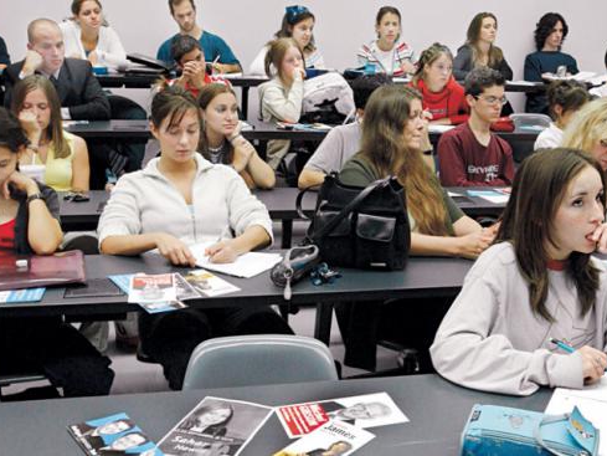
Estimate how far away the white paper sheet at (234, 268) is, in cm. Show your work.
Edge pixels: (190, 248), (278, 262)
Real size ≈ 31.5 cm
Size in pixels = √((278 − 190)² + (262 − 248)²) = 89 px
Focal length ≈ 780 px
Depth = focal length × real size / size in pixels = 780 × 31.5 / 89 = 276.1 cm
